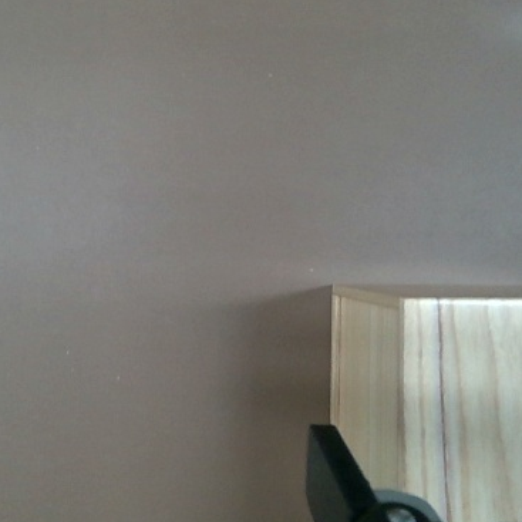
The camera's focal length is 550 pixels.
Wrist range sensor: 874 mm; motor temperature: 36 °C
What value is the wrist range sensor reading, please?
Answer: 874 mm
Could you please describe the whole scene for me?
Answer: A pale wooden box-like object with visible grain sits in the lower right corner, against a plain grey-brown surface. A dark part, probably belonging to the gripper, pokes in at the bottom edge in front of it. The rest of the view is empty apart from a soft shadow beside the wooden object and a few tiny light specks.
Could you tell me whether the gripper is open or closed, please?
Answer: Can't tell; only part is visible.
What's the forward offset of the box at pixel (489, 398) from the fingertips along the tool axis in inches?
Answer: about 10.4 inches
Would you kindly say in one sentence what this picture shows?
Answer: The picture shows a light wooden block or box at the lower right on a plain grey-brown surface, with a dark gripper part at the bottom edge.
